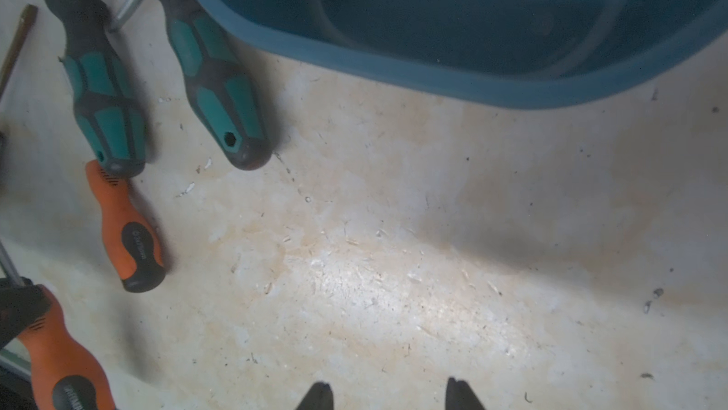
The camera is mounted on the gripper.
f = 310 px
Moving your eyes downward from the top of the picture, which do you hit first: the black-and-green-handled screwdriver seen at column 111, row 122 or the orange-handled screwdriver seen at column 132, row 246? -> the black-and-green-handled screwdriver
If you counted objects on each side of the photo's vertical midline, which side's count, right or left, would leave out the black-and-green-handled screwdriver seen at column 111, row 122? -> right
